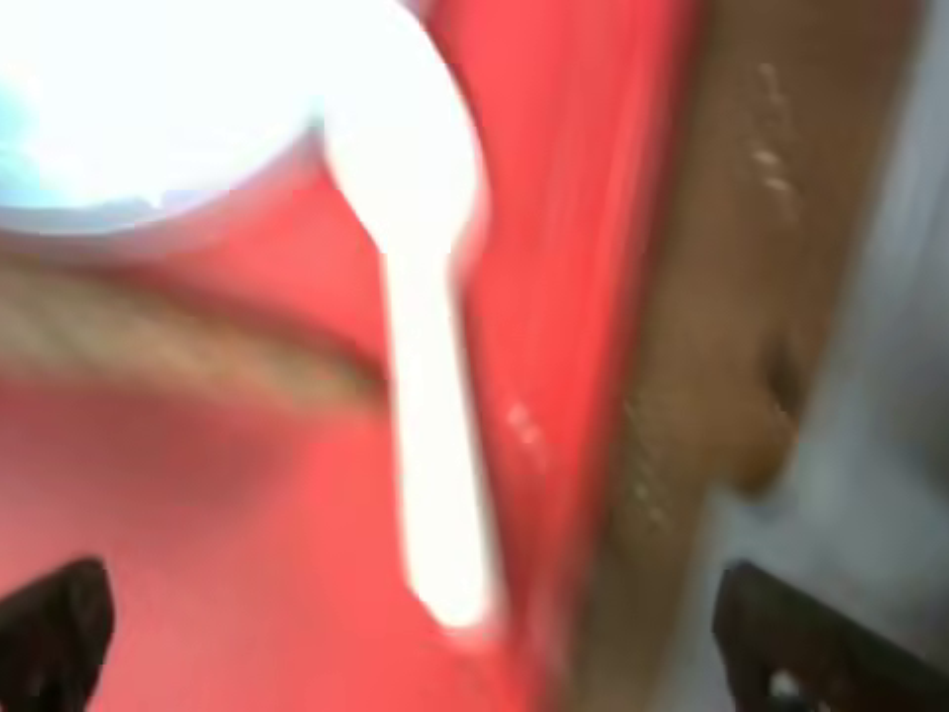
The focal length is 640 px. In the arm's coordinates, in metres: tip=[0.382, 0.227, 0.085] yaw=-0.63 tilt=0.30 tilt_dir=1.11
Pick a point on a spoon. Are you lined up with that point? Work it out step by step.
Spoon: pixel (400, 131)
Going straight down, the gripper lands at: (429, 443)
Gap right in the picture ≈ -0.008 m
Gap up in the picture ≈ 0.082 m
Picture right, in the arm's axes = (cos(yaw), sin(yaw)) = (cos(-0.63), sin(-0.63)) = (0.808, -0.589)
Picture up, in the arm's axes = (-sin(yaw), cos(yaw)) = (0.589, 0.808)
Move = gap right × picture right + gap up × picture up = -0.008 × (0.808, -0.589) + 0.082 × (0.589, 0.808) = (0.042, 0.071) m
New position = tip + move = (0.382, 0.227) + (0.042, 0.071) = (0.424, 0.298) m
Length of the move = √(0.042² + 0.071²) = 0.082 m
Lined up (within 0.02 m)? 0.082 ≥ 0.02, so no
